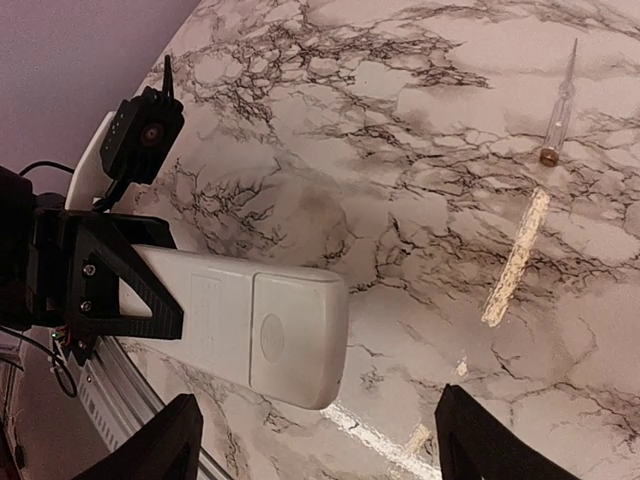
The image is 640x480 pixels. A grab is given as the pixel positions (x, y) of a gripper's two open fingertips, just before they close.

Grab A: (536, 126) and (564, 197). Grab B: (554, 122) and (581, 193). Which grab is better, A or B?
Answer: A

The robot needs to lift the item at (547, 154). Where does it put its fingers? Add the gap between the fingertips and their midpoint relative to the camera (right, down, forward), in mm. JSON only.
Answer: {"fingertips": [[543, 139], [559, 181]], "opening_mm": 34, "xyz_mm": [163, -53, 193]}

